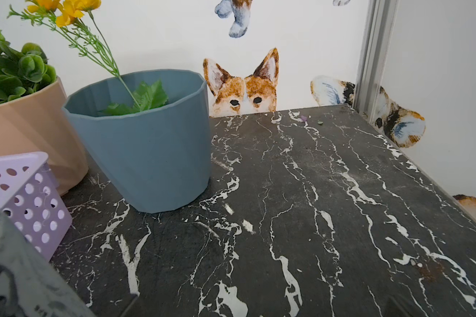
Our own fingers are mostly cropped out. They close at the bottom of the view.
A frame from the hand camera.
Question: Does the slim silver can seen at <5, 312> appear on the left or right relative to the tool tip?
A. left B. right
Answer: A

